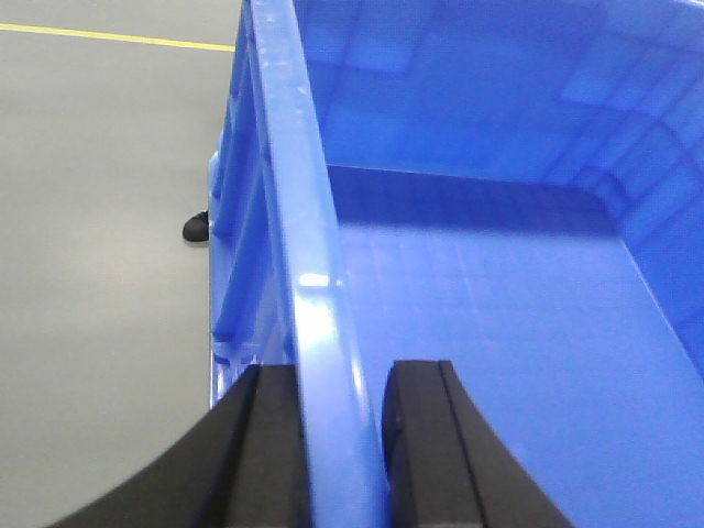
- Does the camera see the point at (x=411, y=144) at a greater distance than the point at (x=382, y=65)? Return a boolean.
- true
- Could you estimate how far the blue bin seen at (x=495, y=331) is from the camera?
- 33.5 centimetres
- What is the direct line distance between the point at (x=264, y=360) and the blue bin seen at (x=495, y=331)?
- 17.1 centimetres
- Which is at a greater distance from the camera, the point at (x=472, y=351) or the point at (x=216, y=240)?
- the point at (x=216, y=240)
